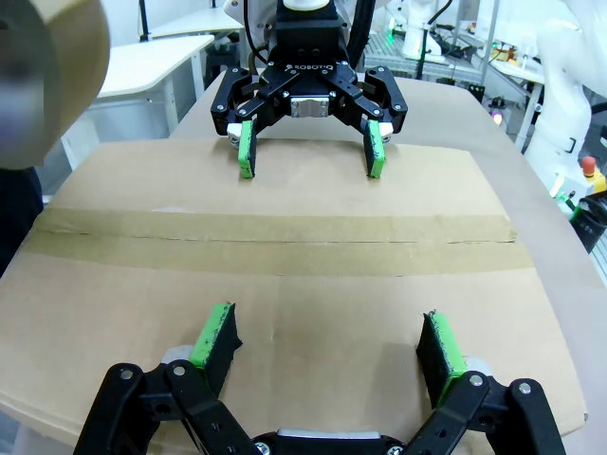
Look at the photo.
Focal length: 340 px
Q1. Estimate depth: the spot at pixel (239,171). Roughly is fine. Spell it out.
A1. two hundred fifty-one millimetres

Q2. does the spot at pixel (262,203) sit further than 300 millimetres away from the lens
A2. no

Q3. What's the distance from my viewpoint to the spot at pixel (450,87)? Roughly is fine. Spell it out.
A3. seven hundred sixteen millimetres

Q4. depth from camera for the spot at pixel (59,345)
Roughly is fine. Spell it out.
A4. one hundred thirty-five millimetres

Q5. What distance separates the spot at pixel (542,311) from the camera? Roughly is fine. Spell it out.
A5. one hundred fifty-two millimetres

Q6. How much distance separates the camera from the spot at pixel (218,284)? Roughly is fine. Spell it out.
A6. one hundred sixty-nine millimetres

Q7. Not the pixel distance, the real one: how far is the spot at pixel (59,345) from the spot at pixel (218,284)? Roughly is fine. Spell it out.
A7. ninety-two millimetres

